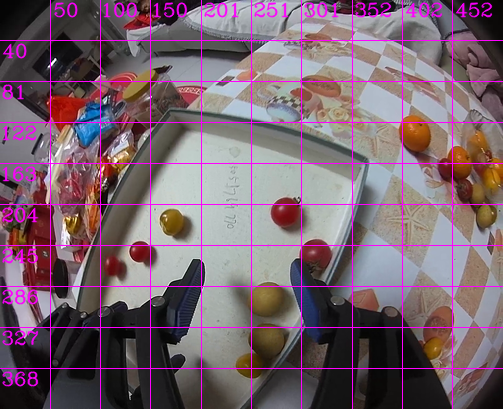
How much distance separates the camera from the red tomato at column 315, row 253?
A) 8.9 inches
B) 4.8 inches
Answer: B) 4.8 inches
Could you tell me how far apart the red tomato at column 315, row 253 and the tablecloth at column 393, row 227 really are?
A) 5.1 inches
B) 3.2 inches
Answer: B) 3.2 inches
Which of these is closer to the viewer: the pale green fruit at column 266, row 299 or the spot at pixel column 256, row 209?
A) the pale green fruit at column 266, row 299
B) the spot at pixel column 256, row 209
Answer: A) the pale green fruit at column 266, row 299
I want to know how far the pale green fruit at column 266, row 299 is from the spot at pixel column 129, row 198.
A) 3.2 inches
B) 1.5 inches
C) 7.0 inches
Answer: C) 7.0 inches
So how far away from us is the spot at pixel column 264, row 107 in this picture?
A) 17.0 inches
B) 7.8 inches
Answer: B) 7.8 inches
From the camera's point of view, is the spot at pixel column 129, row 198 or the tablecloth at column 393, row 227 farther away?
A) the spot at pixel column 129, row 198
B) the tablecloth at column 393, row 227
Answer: A) the spot at pixel column 129, row 198
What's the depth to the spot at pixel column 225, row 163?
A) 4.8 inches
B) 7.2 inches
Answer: B) 7.2 inches
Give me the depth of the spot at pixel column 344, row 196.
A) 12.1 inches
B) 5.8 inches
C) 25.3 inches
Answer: B) 5.8 inches
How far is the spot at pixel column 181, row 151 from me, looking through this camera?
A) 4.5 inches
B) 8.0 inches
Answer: B) 8.0 inches
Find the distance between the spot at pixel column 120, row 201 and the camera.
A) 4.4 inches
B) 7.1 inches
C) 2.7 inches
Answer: B) 7.1 inches
